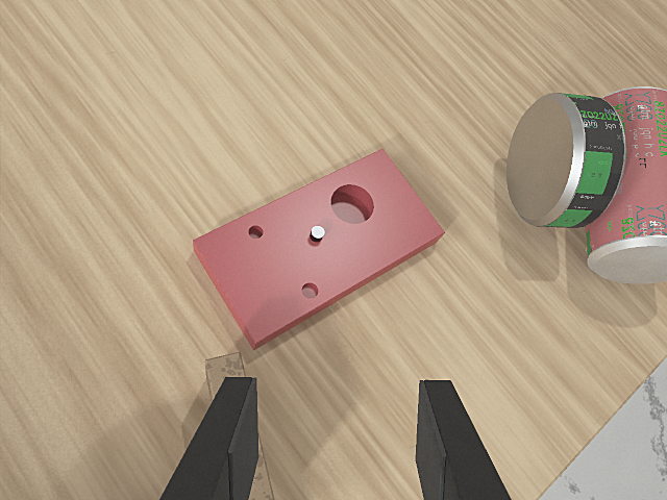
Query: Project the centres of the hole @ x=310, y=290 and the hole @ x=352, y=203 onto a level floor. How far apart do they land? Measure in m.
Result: 0.065
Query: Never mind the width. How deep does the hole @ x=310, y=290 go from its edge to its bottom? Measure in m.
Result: 0.004
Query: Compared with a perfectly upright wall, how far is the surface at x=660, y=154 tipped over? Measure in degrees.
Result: 77
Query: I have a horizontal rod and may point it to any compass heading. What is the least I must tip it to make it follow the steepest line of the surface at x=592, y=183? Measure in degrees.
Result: 49
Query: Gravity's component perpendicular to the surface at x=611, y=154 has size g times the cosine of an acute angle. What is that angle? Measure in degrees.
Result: 26
